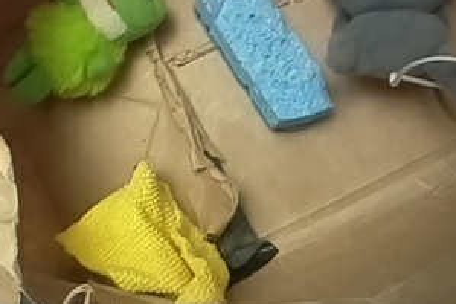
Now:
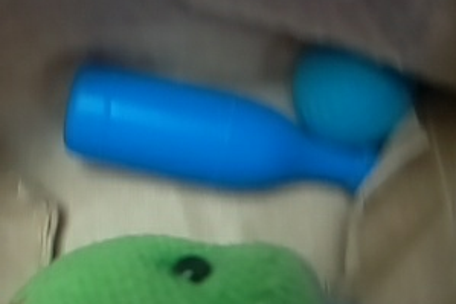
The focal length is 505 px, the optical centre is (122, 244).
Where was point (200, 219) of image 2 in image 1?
out of view
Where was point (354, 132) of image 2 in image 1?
out of view
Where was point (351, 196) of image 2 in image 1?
out of view
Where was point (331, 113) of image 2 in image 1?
out of view
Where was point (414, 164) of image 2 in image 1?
out of view
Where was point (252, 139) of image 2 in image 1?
out of view
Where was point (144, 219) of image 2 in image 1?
out of view
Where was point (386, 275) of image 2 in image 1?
out of view
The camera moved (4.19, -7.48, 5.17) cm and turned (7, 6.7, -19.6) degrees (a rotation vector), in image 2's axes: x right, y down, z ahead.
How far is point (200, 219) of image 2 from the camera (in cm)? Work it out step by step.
Match in image 1: out of view, so can't triangulate
Estimated depth ≈ 19.1 cm
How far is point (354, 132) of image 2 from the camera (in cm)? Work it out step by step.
Match in image 1: out of view, so can't triangulate
Estimated depth ≈ 16.2 cm
